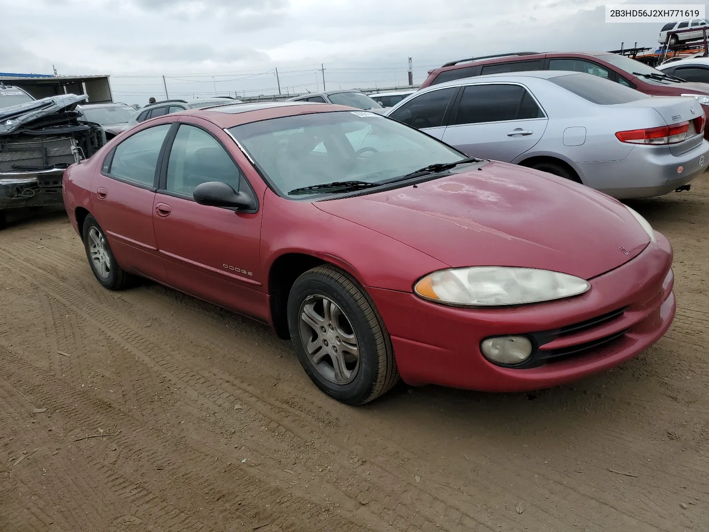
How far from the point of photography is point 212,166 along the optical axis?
11.3ft

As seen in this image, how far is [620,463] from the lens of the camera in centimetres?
231

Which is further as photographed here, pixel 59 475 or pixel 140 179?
pixel 140 179

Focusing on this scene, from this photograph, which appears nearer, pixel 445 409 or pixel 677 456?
pixel 677 456

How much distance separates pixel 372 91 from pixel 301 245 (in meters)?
19.1

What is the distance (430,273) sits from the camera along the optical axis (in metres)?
2.35

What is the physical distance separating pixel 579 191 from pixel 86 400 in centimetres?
301

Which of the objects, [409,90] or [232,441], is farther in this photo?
[409,90]

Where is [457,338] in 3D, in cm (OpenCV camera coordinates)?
(42, 30, 230)

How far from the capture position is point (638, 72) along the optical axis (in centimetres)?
715

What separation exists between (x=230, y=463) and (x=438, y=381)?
101cm

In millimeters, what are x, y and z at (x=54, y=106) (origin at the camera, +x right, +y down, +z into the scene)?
(-4313, -2292, 8078)

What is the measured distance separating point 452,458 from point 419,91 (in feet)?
17.0

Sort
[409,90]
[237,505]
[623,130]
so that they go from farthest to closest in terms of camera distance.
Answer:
[409,90]
[623,130]
[237,505]

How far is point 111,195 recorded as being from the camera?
168 inches

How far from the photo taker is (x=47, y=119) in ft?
26.4

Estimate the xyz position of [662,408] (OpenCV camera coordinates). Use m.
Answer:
(1.44, 0.67, 2.62)

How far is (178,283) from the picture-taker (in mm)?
3824

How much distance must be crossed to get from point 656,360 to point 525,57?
17.5 ft

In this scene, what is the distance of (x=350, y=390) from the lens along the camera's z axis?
2771 millimetres

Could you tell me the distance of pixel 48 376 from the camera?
11.4ft

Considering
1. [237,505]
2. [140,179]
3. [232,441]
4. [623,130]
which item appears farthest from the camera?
[623,130]

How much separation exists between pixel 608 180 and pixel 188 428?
4.18 meters
